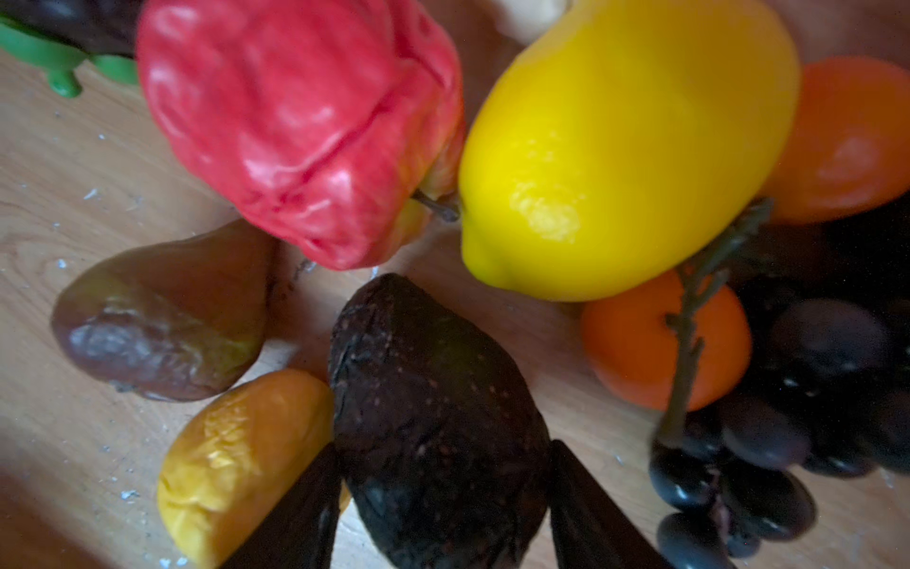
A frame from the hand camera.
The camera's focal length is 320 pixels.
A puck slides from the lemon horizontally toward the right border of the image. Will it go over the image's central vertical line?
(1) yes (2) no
(2) no
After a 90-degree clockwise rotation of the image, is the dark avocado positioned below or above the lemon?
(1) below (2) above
(2) above
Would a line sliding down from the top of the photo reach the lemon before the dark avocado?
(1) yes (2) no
(1) yes
